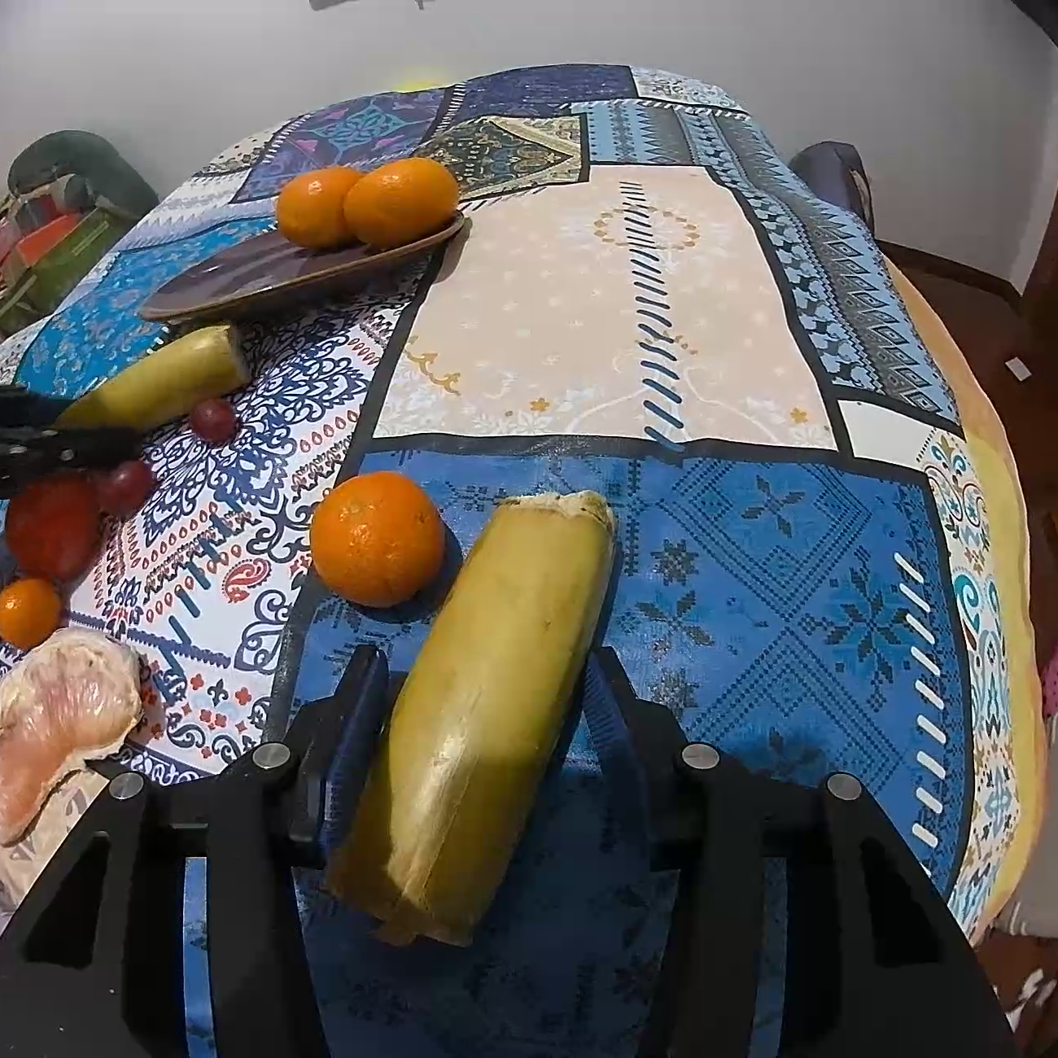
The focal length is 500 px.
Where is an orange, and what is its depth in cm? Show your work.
Position in the image: (375, 531)
Opposite edges: (321, 578), (431, 502)
Span in the image = √((431 − 321)² + (578 − 502)²) = 134 px
Physical span ≈ 3.6 cm
Depth = focal length × physical span ÷ span in the image = 500 × 3.6 ÷ 134 = 13.4 cm
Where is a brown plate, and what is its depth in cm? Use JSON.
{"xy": [262, 273], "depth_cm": 26.9}
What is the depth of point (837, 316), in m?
0.170
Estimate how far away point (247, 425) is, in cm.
18.6
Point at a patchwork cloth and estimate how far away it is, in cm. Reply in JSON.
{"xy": [651, 321], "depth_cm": 17.7}
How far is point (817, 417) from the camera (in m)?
0.144
